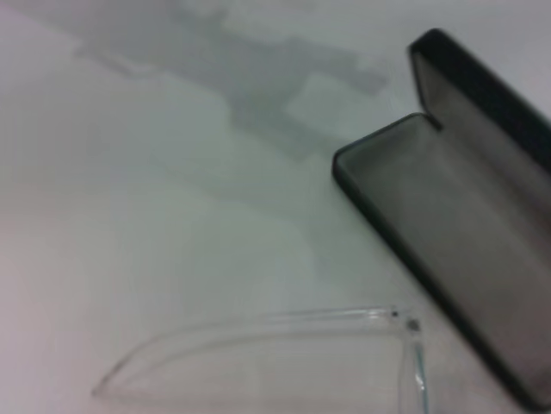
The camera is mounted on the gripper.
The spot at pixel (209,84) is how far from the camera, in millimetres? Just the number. 357
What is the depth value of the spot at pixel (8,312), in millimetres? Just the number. 262
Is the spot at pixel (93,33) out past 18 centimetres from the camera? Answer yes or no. yes
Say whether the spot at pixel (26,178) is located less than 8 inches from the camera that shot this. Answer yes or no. no
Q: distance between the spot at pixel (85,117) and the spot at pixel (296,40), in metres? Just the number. 0.158
